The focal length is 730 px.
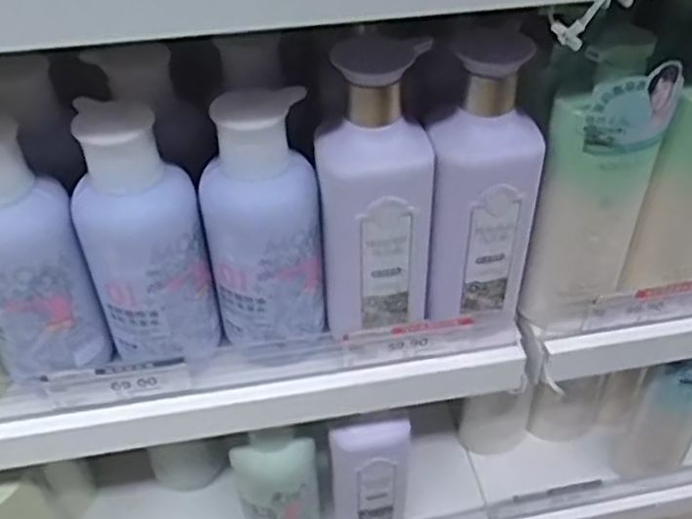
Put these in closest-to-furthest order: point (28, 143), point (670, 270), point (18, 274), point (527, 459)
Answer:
point (18, 274), point (28, 143), point (670, 270), point (527, 459)

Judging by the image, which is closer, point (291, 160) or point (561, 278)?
point (291, 160)

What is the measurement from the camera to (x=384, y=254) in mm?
501

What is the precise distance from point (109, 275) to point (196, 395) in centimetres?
12.8

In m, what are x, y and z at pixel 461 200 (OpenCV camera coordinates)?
(0.076, -0.039, 0.485)

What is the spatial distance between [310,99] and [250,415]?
0.248 metres

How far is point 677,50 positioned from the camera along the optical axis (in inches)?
18.51

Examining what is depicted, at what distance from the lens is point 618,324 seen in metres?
0.575

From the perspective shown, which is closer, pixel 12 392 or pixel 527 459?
pixel 12 392

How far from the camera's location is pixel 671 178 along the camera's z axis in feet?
1.768

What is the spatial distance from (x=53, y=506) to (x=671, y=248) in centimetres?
62.2

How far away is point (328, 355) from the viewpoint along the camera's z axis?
563 millimetres

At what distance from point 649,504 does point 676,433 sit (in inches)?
3.32

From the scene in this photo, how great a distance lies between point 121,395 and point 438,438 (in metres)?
0.413

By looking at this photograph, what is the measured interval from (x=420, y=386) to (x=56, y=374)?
271 millimetres

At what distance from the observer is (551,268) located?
551mm

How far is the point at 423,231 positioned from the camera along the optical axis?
1.641 feet

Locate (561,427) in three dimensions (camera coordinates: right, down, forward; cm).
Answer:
(24.9, 19.4, 84.5)

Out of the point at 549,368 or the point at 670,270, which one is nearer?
the point at 549,368

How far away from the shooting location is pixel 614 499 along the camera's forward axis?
786 mm

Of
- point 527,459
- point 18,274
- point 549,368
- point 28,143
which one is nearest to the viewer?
point 18,274

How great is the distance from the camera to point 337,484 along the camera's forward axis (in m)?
0.759

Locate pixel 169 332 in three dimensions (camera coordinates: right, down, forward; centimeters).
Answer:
(-12.3, 5.1, 51.6)
